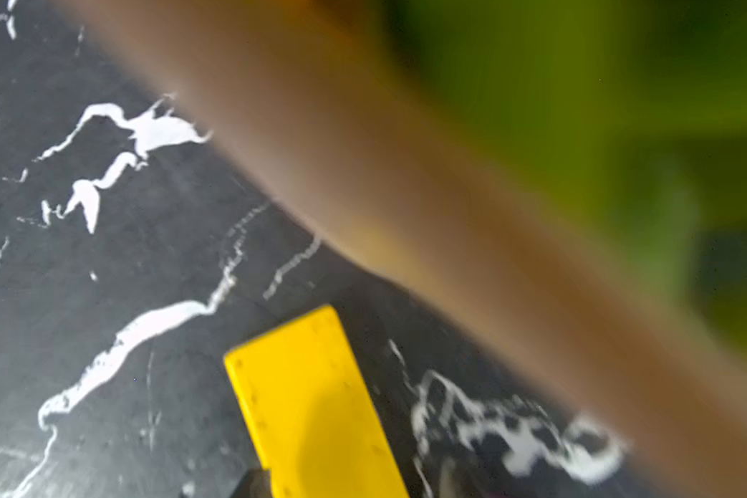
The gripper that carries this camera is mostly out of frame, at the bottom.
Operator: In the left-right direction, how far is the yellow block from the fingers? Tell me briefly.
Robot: 0.010 m to the left or so.
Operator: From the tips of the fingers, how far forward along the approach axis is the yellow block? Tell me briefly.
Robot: Close to 0.018 m.
